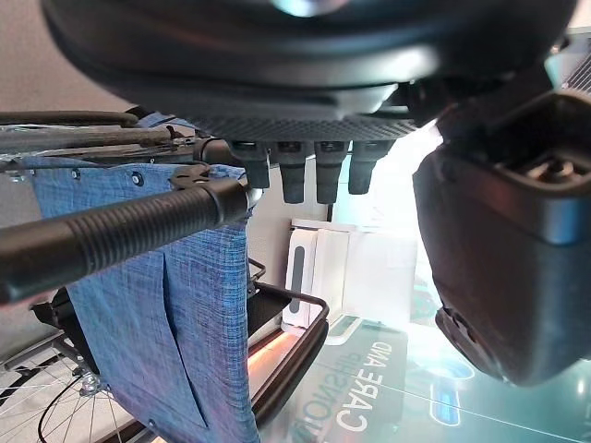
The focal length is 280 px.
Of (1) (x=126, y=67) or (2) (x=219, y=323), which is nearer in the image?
(1) (x=126, y=67)

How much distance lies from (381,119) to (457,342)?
0.073 m

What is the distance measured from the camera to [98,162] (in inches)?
13.14

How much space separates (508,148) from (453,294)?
43 millimetres

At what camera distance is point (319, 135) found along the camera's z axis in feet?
0.261

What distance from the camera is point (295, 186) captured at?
0.143m

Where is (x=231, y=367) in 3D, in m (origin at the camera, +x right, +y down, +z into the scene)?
(-0.081, 0.143, 0.293)

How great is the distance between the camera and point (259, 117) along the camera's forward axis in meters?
0.066

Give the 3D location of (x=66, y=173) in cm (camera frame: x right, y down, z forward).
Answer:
(-30.4, -7.1, 35.1)

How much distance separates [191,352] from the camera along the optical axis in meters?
0.319

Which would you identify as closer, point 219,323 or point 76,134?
point 219,323

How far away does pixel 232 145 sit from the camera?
11.2 cm

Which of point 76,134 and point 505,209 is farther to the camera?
point 76,134

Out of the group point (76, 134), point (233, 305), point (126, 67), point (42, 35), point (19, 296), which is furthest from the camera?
point (42, 35)

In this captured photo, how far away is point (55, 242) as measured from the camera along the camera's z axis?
10.2 cm

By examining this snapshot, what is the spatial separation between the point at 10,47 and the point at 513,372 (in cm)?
95.8

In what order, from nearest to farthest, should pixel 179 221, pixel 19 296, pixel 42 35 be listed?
pixel 19 296, pixel 179 221, pixel 42 35

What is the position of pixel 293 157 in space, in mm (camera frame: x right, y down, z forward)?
(-7, -32, 122)

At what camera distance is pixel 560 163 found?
0.053 metres

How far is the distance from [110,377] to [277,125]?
0.596m

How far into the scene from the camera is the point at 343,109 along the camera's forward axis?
61mm

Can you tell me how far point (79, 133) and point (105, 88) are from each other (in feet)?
1.337

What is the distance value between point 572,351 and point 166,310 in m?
0.348
